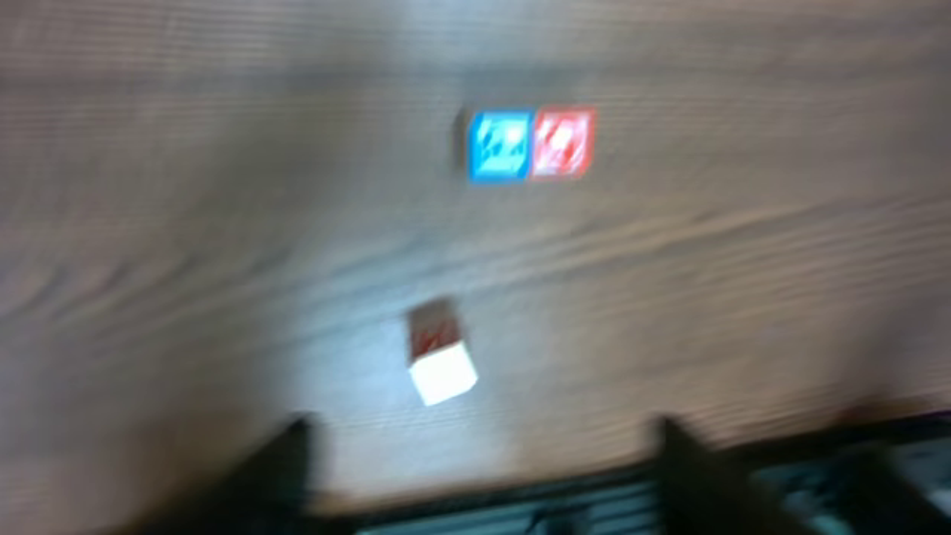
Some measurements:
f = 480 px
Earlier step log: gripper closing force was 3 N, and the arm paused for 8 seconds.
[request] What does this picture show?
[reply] A blurry view of a wood-grain surface with a few small colored blocks on it, and dark gripper fingers at the bottom edge.
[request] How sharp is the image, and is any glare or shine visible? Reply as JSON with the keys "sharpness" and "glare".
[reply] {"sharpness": "blurry", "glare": true}
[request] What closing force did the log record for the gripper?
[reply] 3 N
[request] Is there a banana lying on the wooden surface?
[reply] No, there isn't.
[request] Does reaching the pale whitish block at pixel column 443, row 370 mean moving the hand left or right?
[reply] Left.
